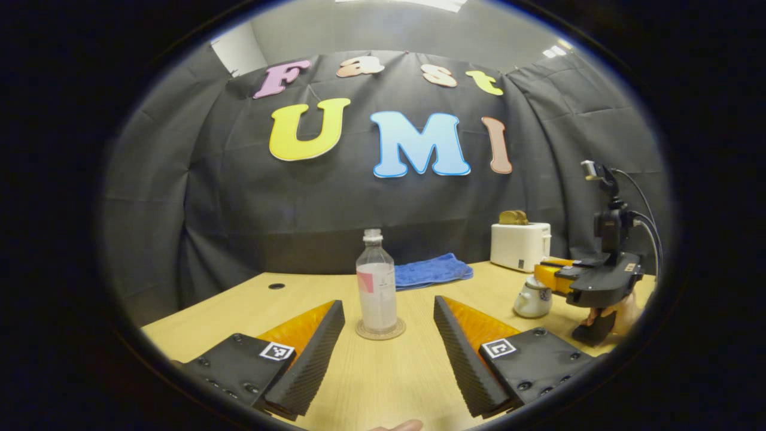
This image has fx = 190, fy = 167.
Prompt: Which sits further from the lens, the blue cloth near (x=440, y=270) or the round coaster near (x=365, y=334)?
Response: The blue cloth.

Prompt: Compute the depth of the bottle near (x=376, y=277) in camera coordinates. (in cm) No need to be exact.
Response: 28 cm.

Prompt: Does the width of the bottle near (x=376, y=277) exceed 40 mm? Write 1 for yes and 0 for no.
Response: 1

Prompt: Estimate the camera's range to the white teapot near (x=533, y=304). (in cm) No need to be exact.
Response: 23 cm.

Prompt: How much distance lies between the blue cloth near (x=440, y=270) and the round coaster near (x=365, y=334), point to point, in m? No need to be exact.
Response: 0.35 m.

